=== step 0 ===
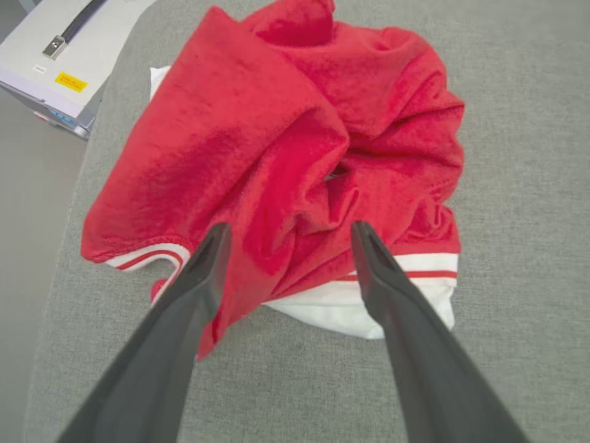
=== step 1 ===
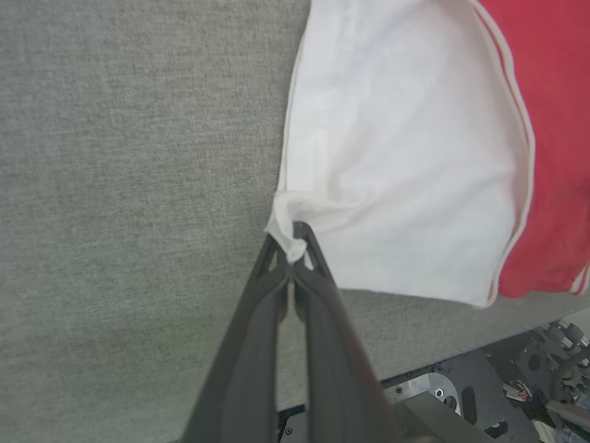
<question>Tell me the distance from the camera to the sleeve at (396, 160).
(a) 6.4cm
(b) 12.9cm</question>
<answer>(b) 12.9cm</answer>
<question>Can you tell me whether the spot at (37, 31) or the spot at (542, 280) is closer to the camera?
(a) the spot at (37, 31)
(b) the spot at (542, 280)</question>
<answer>(a) the spot at (37, 31)</answer>
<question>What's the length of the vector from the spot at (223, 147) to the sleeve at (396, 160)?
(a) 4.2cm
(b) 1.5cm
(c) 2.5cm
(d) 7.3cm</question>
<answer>(d) 7.3cm</answer>
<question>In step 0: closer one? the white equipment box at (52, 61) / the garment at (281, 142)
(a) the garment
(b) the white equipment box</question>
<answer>(a) the garment</answer>
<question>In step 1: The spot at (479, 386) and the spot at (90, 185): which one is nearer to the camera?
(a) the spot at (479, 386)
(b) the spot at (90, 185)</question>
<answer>(b) the spot at (90, 185)</answer>
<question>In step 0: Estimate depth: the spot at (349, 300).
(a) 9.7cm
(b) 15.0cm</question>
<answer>(b) 15.0cm</answer>
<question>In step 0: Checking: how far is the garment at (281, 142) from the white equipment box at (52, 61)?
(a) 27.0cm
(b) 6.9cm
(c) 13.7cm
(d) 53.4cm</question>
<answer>(d) 53.4cm</answer>
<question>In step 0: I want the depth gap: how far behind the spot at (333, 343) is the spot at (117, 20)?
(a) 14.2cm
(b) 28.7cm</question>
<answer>(b) 28.7cm</answer>
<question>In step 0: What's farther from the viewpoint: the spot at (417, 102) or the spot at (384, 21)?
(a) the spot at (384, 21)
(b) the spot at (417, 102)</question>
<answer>(a) the spot at (384, 21)</answer>
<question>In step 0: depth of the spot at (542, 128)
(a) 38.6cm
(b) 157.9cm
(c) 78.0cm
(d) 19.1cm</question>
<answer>(d) 19.1cm</answer>
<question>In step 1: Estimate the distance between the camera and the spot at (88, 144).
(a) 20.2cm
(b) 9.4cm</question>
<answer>(b) 9.4cm</answer>
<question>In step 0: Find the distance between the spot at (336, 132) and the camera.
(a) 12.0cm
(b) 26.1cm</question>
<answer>(a) 12.0cm</answer>
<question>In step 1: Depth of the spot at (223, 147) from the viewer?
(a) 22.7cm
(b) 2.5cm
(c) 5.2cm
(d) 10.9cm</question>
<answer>(d) 10.9cm</answer>
